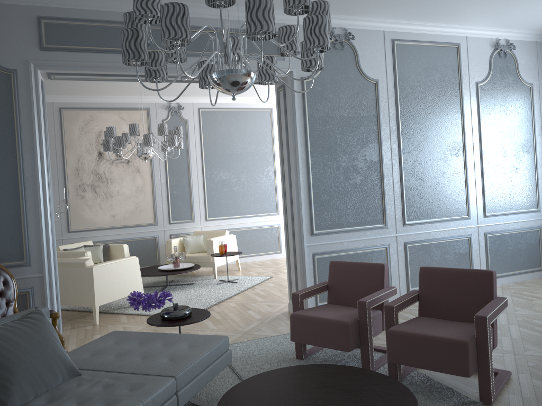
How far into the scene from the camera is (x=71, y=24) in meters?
3.57

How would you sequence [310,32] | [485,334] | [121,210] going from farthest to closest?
[121,210], [485,334], [310,32]

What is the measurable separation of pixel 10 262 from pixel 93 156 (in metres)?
3.85

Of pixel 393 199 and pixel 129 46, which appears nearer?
pixel 129 46

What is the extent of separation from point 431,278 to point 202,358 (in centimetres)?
151

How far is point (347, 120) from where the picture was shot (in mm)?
4410

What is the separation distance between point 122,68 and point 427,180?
3.05 m

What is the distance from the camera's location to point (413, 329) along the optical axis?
102 inches

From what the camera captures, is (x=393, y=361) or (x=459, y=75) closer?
(x=393, y=361)

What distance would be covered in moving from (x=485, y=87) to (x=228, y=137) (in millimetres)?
4075

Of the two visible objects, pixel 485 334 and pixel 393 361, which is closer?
pixel 485 334

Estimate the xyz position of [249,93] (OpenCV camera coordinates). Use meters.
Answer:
(-0.35, -1.62, 7.49)

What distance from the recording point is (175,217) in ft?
24.4

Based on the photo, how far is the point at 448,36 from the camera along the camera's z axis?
4.85 metres

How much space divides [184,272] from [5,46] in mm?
3262

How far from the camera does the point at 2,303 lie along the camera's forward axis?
3189 millimetres

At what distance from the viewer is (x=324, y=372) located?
2381 millimetres

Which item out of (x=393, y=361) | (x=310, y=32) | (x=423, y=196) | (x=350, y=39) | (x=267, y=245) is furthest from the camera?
(x=267, y=245)

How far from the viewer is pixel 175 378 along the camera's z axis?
2130mm

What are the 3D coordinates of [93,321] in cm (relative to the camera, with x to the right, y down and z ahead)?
(-174, 125, 462)

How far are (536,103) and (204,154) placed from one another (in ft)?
15.5

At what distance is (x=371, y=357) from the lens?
289 cm

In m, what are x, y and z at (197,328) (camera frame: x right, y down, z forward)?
(-0.65, 1.18, 4.15)
